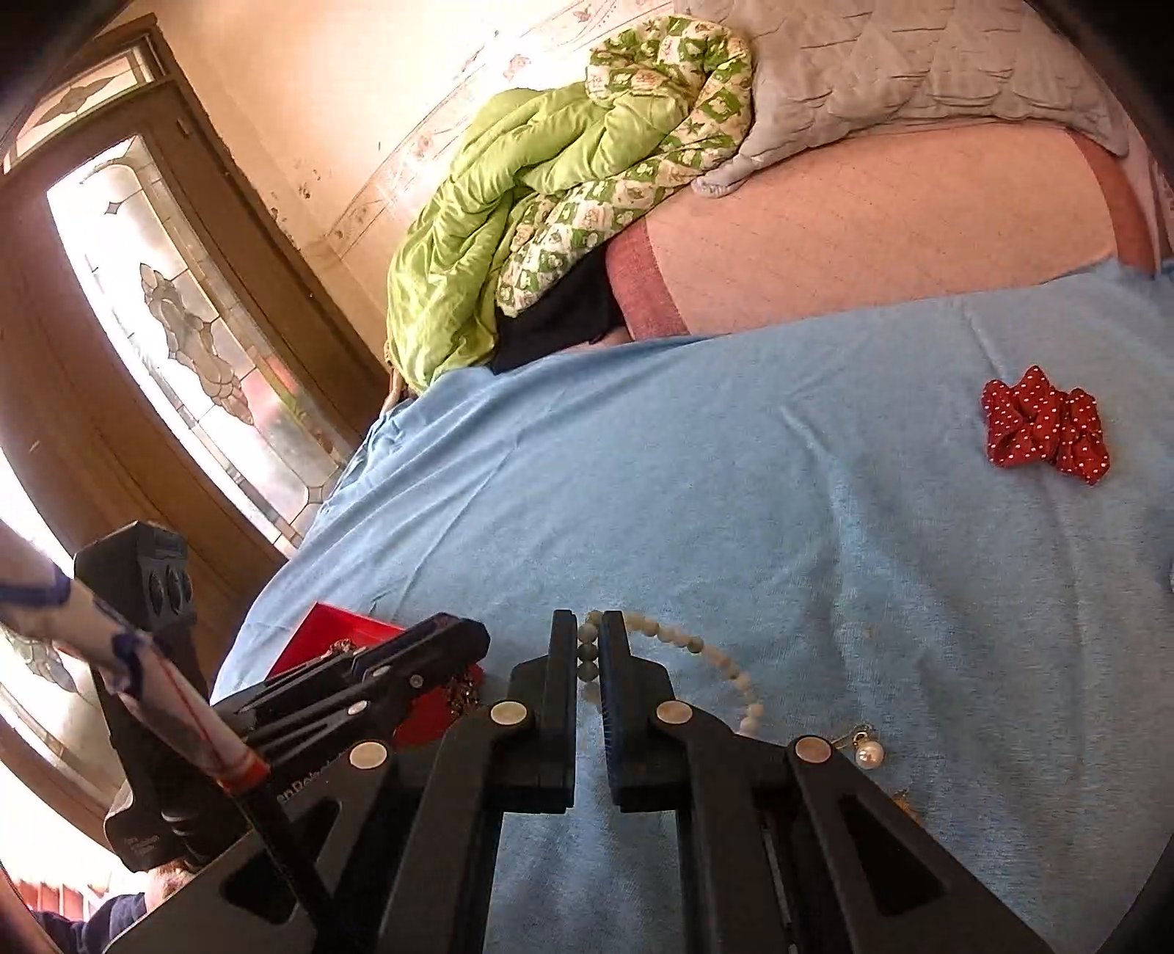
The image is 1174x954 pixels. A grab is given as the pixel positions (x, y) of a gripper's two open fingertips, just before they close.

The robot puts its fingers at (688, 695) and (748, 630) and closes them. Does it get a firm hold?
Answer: Yes

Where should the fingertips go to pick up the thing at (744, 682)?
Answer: [[703, 687], [744, 641]]

